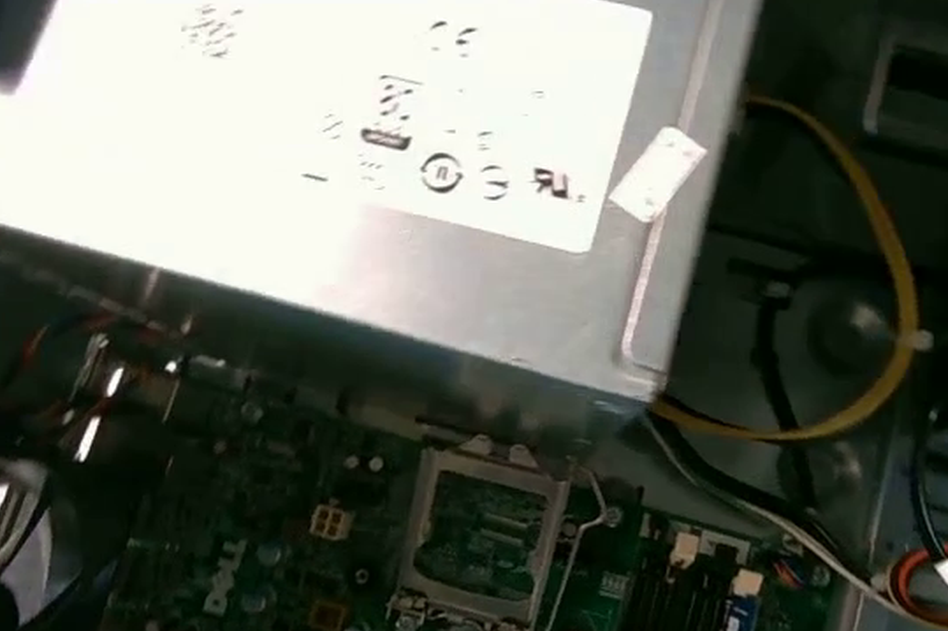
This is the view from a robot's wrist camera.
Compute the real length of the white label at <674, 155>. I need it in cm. 1.5 centimeters
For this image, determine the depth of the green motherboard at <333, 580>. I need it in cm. 23.9 centimeters
